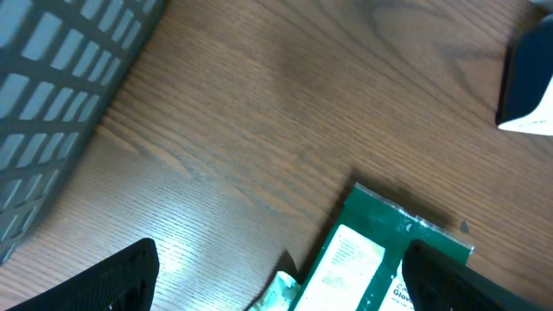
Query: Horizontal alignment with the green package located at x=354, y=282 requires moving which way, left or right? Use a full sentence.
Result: In the photo, the green package located at x=354, y=282 is found to the right of the gripper.
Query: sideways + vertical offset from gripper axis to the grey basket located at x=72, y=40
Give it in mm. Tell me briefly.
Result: Move 125 millimetres left and 61 millimetres up.
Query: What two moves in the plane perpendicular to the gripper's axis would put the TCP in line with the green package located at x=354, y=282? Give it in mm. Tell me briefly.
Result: Move 75 millimetres right and 158 millimetres down.
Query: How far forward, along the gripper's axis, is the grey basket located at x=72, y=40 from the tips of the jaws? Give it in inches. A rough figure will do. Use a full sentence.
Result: Only counting the approach direction, the grey basket located at x=72, y=40 is forward of the fingertip plane by 4 inches.
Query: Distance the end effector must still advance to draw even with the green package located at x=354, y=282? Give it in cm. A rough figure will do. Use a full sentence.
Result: The green package located at x=354, y=282 lies ahead of the gripper tips, along the gripper axis, by 12 centimetres.
